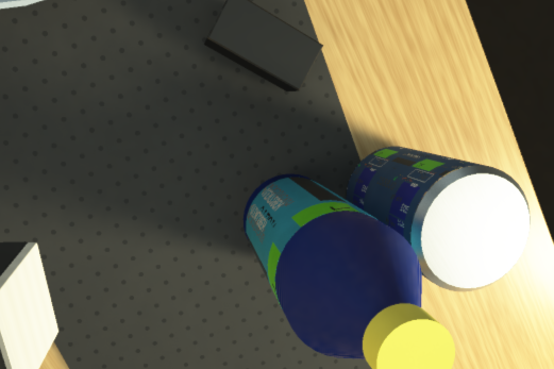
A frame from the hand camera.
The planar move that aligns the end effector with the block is 2 mm left and 12 mm up.
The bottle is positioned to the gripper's right.
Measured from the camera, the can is 255 mm away.
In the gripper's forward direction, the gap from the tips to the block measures 231 mm.
